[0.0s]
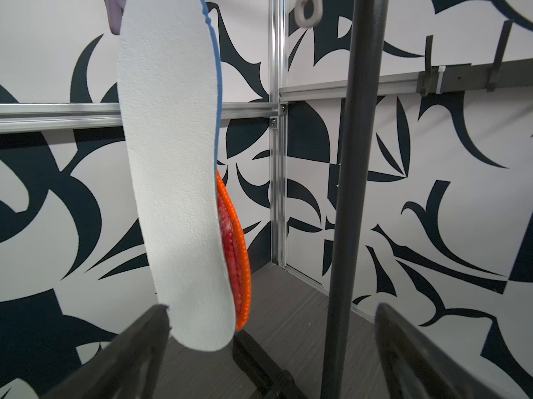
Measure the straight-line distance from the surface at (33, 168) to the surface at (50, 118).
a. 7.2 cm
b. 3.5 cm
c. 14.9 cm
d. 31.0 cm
a.
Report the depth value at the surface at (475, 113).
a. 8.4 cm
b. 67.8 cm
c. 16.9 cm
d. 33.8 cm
d.
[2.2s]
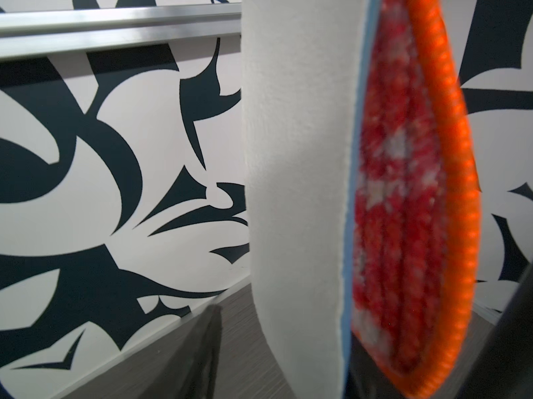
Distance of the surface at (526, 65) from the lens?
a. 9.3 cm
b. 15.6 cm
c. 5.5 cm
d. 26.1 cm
d.
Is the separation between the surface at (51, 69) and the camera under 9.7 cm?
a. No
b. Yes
a.
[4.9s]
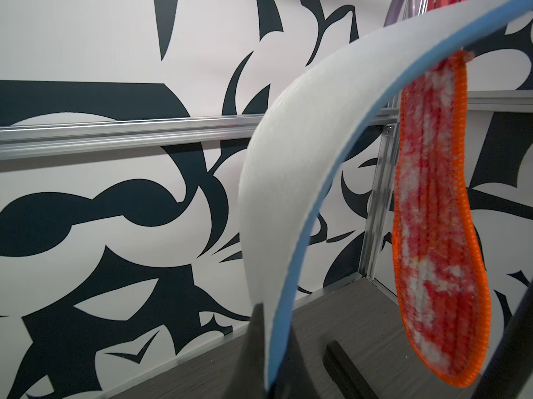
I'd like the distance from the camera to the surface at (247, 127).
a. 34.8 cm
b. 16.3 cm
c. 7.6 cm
a.
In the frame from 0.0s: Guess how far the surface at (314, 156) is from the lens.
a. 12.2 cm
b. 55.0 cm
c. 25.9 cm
b.
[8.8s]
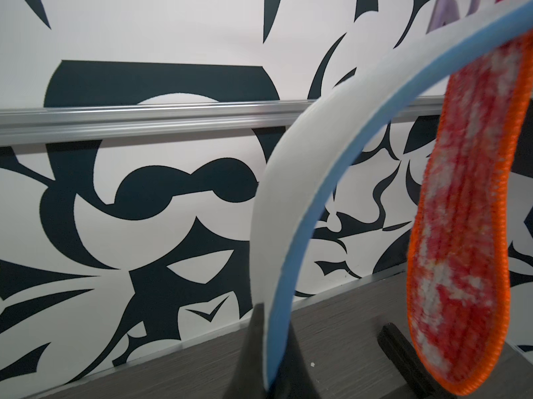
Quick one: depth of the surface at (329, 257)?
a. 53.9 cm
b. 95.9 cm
a.
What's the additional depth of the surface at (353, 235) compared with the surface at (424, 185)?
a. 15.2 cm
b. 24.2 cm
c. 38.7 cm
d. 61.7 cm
c.
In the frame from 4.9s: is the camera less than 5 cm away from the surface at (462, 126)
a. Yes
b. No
b.
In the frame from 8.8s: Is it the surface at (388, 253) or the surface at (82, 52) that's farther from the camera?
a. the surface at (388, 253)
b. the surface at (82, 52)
a.
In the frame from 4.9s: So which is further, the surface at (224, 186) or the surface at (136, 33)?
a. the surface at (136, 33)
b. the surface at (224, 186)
b.
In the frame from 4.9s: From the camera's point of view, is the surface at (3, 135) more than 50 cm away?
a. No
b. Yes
a.
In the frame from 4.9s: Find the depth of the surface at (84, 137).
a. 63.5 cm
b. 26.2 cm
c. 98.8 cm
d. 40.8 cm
b.
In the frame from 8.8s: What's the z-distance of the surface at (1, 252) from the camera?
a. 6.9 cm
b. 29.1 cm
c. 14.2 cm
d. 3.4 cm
b.
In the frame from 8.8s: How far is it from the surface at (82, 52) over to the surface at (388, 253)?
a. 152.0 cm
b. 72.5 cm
b.
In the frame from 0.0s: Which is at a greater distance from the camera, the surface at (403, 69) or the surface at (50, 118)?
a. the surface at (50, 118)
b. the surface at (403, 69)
b.
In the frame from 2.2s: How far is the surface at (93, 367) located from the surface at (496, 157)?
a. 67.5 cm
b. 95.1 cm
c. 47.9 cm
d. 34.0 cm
a.
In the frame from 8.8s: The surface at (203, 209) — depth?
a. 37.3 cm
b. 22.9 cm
a.
